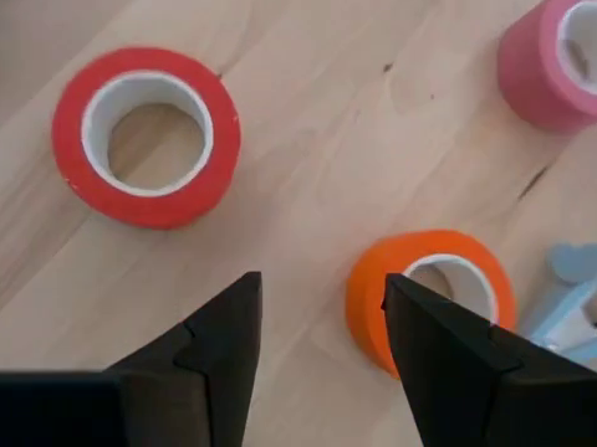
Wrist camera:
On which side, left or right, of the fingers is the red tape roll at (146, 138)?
Pretty sure it's left.
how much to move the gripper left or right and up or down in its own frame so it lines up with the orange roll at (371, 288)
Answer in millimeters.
To line the gripper up with the orange roll at (371, 288) in its own frame, it should move 21 mm to the right and 23 mm down.
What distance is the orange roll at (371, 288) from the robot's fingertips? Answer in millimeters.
It measures 51 mm.
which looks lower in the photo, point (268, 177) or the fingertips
In the photo, the fingertips appear lower than point (268, 177).
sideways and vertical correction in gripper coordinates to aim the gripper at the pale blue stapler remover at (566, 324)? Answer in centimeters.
The gripper should go 11 cm to the right and 4 cm down.
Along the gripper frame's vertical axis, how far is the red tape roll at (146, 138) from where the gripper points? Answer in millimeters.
In the tool frame, the vertical correction needed to align with the red tape roll at (146, 138) is 31 mm up.
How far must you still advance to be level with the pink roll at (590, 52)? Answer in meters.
0.11 m ahead.
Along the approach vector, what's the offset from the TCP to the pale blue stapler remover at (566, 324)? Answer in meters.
0.05 m ahead.
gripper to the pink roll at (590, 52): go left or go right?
My answer: right.
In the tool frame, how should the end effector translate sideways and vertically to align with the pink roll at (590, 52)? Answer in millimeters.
The in-plane displacement from the gripper axis to the pink roll at (590, 52) amounts to 133 mm to the right and 64 mm up.
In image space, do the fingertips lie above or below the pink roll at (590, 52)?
In the photo, the fingertips are below the pink roll at (590, 52).
